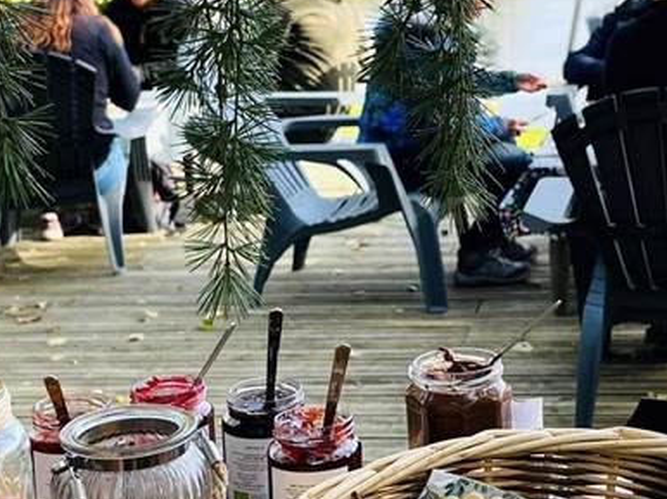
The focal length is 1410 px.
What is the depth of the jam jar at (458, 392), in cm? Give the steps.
Edges: (404, 398), (512, 398)
Real span ~ 13.0 cm
Span in pixels = 512 - 404 = 108 px
Depth = focal length * real span / span in pixels = 1410 * 13.0 / 108 = 169.7 cm
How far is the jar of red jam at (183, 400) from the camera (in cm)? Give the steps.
Edges: (129, 391), (216, 431)
Real span ~ 11.2 cm
Span in pixels = sqrt((216 - 129)**2 + (431 - 391)**2) = 96 px
Depth = focal length * real span / span in pixels = 1410 * 11.2 / 96 = 164.5 cm
